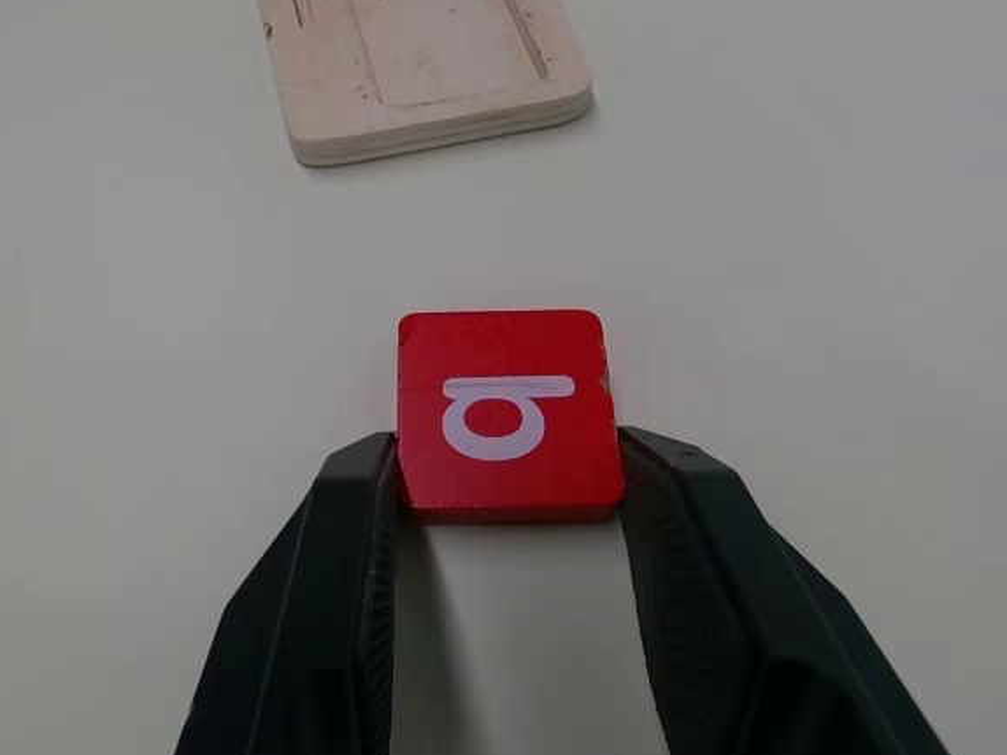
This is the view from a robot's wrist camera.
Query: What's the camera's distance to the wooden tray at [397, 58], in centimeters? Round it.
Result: 14
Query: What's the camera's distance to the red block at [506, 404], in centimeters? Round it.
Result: 10
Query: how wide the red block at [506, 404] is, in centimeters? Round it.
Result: 3
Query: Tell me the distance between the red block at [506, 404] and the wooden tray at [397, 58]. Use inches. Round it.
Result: 3
